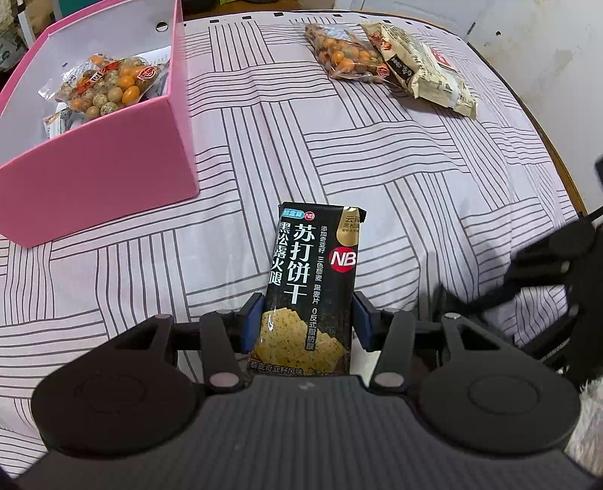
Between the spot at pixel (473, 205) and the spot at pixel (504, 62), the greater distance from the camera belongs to the spot at pixel (504, 62).
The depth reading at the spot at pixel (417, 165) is 27.4cm.
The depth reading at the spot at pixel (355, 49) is 30.6cm.
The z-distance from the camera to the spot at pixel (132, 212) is 20.7cm.
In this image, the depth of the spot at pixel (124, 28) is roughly 24.6cm.
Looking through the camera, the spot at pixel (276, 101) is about 28.2cm away.
